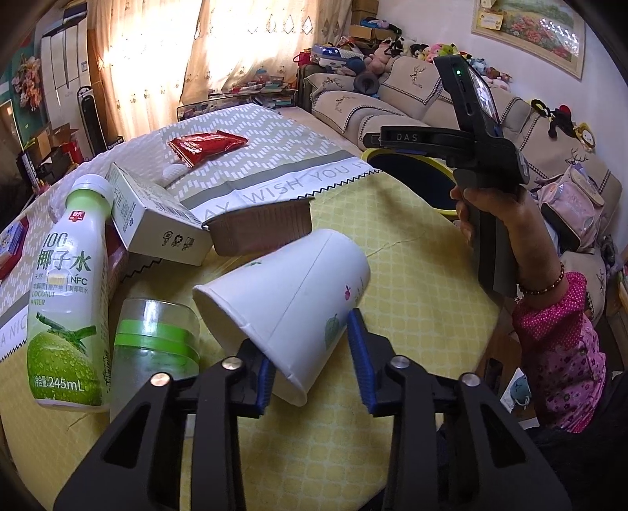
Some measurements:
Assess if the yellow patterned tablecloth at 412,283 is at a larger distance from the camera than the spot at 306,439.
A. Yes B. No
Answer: A
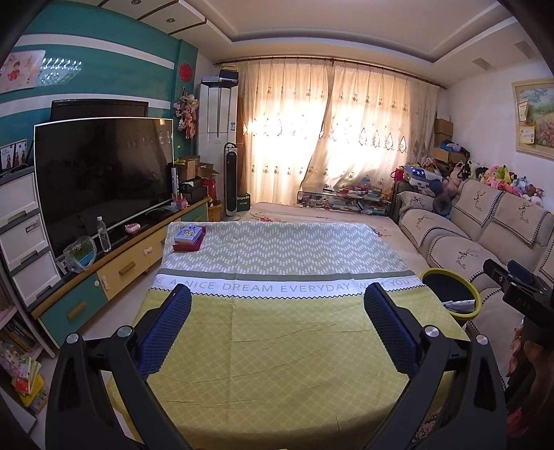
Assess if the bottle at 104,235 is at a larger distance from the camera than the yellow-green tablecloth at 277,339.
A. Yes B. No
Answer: A
